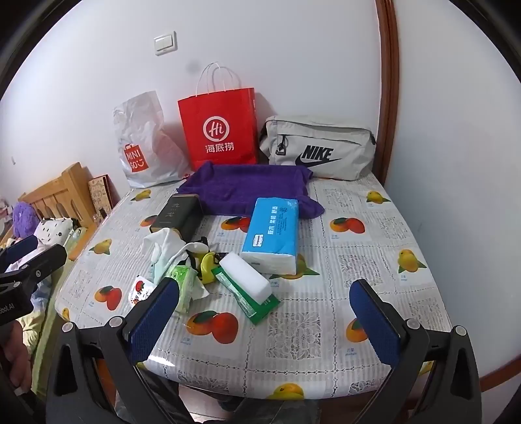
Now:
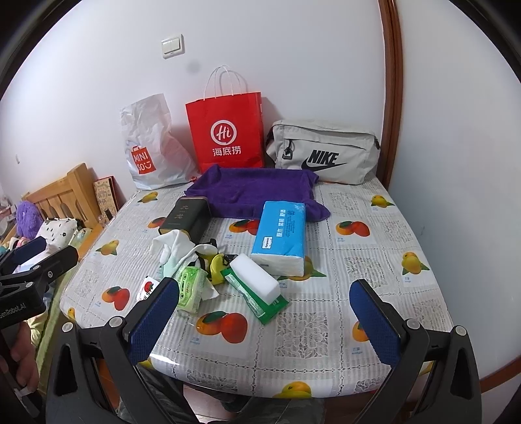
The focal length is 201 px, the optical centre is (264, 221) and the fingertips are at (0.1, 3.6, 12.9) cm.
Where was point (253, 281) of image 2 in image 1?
[244, 280]
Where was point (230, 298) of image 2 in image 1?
[221, 297]
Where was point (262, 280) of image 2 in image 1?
[252, 279]
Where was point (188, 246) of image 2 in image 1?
[178, 245]
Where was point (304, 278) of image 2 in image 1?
[296, 277]
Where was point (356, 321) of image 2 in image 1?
[350, 321]
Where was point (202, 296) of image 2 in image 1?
[192, 296]
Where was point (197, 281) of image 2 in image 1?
[187, 280]
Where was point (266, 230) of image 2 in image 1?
[257, 227]
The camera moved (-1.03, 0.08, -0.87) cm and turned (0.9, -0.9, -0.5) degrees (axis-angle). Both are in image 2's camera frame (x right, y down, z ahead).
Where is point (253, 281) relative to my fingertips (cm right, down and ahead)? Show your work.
Same point in image 1: (244, 280)
Lens distortion: small
Without the rotation = (244, 280) rotated by (-0.9, 0.9, 0.5) degrees = (247, 283)
Shift in x = 247 − 253 = -6 px, too small to triangulate
Estimated depth ≈ 28.2 cm
Right of the camera ≈ -1.6 cm
Down from the camera ≈ 8.6 cm
Offset = (right, down, depth) − fingertips = (-1.6, 8.6, 28.2) − (0.1, 3.6, 12.9) = (-1.7, 5.0, 15.3) cm
If I closed now, would that point be between the fingertips? no
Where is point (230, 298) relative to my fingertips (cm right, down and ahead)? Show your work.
Same point in image 1: (221, 297)
Lens distortion: small
Without the rotation = (221, 297) rotated by (-0.9, 0.9, 0.5) degrees = (223, 300)
Shift in x = 223 − 230 = -7 px, too small to triangulate
Estimated depth ≈ 31.9 cm
Right of the camera ≈ -5.8 cm
Down from the camera ≈ 12.9 cm
Offset = (right, down, depth) − fingertips = (-5.8, 12.9, 31.9) − (0.1, 3.6, 12.9) = (-5.9, 9.3, 19.0) cm
If I closed now, would that point be between the fingertips? no
